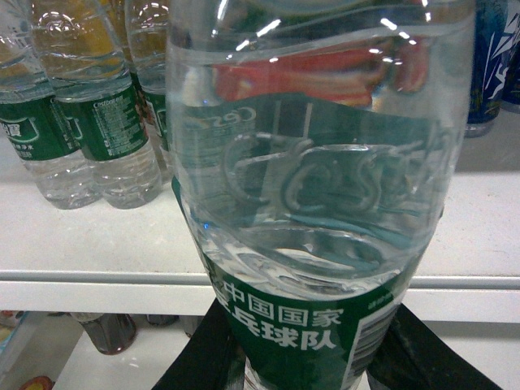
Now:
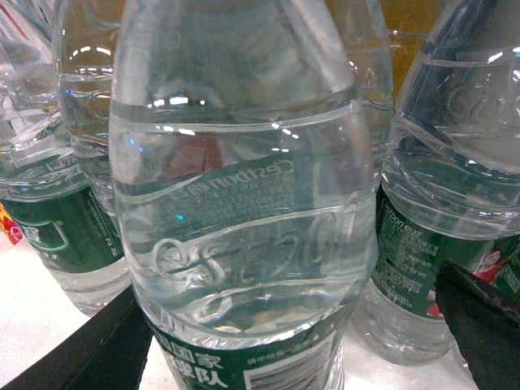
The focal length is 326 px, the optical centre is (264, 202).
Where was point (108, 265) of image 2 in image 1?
[66, 155]
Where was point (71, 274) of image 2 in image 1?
[42, 162]
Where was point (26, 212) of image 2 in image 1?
[10, 111]
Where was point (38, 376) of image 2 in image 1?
on the gripper
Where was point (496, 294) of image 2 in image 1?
on the gripper
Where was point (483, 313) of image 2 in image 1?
on the gripper
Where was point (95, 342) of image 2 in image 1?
on the gripper
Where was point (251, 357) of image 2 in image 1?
moved
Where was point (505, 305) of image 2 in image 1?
on the gripper
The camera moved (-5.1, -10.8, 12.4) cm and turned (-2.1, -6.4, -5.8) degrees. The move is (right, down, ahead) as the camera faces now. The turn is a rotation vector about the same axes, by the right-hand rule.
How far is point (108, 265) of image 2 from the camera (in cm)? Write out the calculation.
In image 1: (66, 155)
Lens distortion: small
Corrected for the turn = (66, 155) rotated by (2.1, 6.4, 5.8) degrees = (118, 129)
Parallax in y = 129 − 265 = -136 px
Pixels from centre = 129 − 202 = -73 px
Depth = (focal length × move down − pixels from centre × move ahead) ÷ parallax = (326 × (-10.8) − (-73) × 12.4) ÷ (-136) = (-3520.8 − (-905.2)) ÷ (-136) = -2615.6 ÷ (-136) = 19.2 cm
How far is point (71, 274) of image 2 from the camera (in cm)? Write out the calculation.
In image 1: (42, 162)
Lens distortion: small
Corrected for the turn = (42, 162) rotated by (2.1, 6.4, 5.8) degrees = (96, 134)
Parallax in y = 134 − 274 = -140 px
Pixels from centre = 134 − 202 = -68 px
Depth = (focal length × move down − pixels from centre × move ahead) ÷ parallax = (326 × (-10.8) − (-68) × 12.4) ÷ (-140) = (-3520.8 − (-843.2)) ÷ (-140) = -2677.6 ÷ (-140) = 19.1 cm
